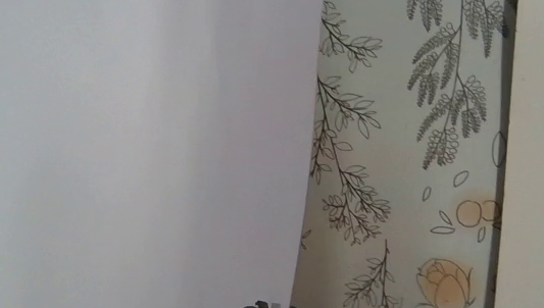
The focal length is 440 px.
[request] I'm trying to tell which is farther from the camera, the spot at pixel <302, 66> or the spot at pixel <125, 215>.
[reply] Looks like the spot at pixel <125, 215>.
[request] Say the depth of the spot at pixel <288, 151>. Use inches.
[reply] It's 7.1 inches away.
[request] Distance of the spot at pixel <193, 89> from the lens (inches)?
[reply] That's 8.1 inches.
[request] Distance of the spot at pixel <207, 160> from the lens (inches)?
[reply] Somewhere near 7.9 inches.
